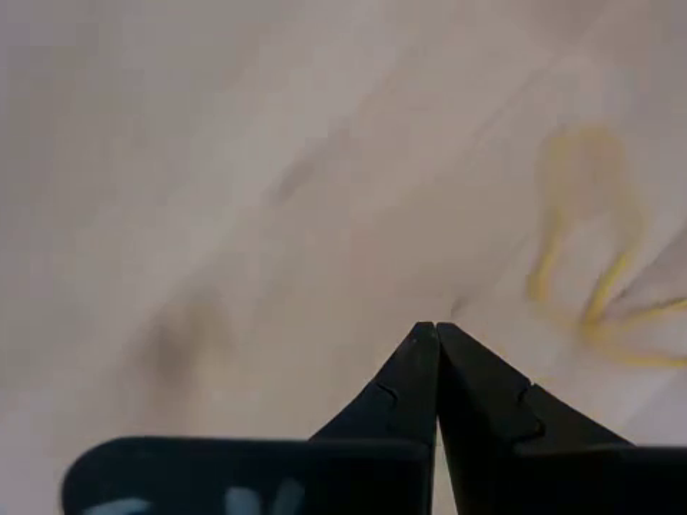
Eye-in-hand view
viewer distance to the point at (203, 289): 20.2cm
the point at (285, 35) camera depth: 19.3cm
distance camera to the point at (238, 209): 19.9cm
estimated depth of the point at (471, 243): 19.9cm
